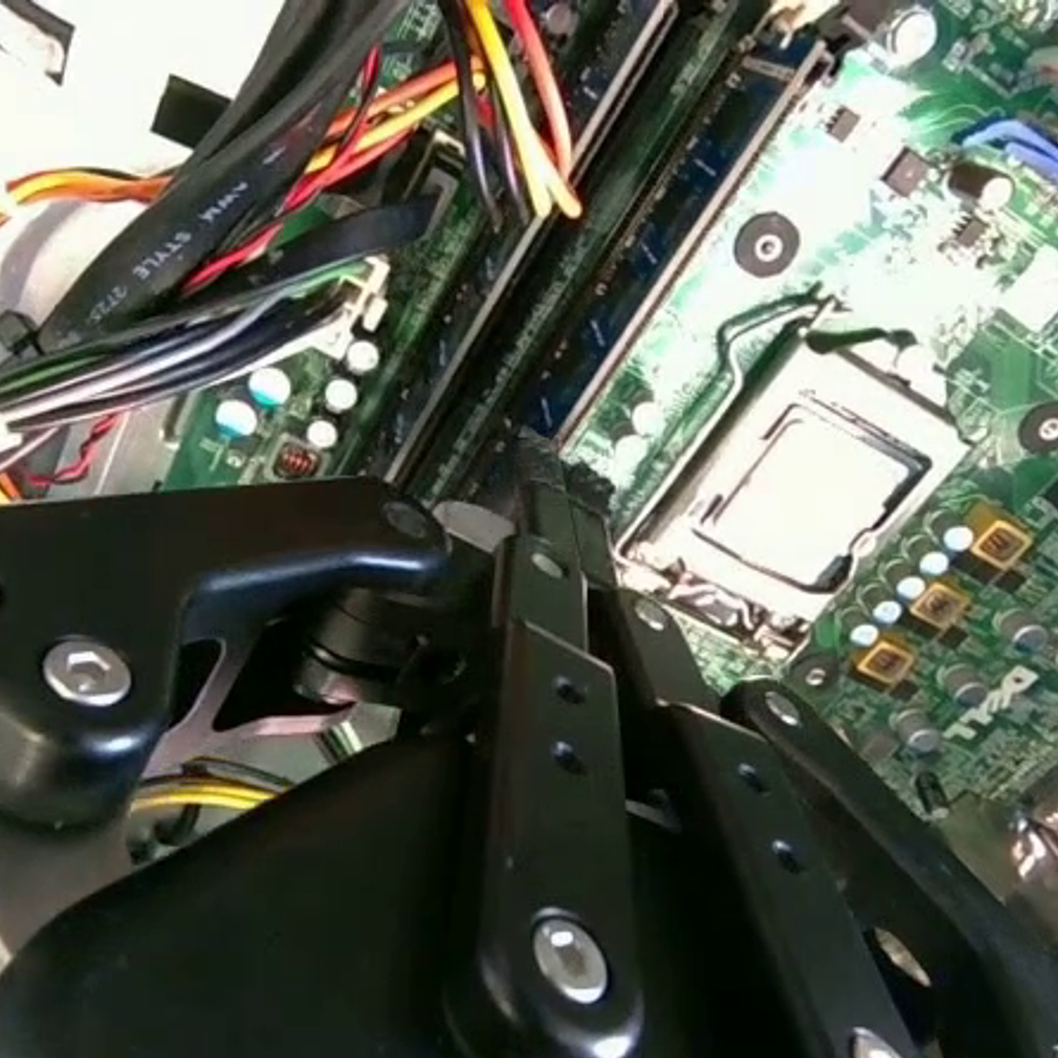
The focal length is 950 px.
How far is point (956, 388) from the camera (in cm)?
18.7
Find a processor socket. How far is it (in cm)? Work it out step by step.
Location: (835, 445)
Endpoints: (697, 614), (911, 350)
Size in pixels = √((911 - 697)² + (614 - 350)²) = 340 px
Actual size ≈ 6.9 cm
Depth = focal length × actual size / size in pixels = 950 × 6.9 / 340 = 19.3 cm
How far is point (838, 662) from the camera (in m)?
0.22
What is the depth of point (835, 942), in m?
0.07
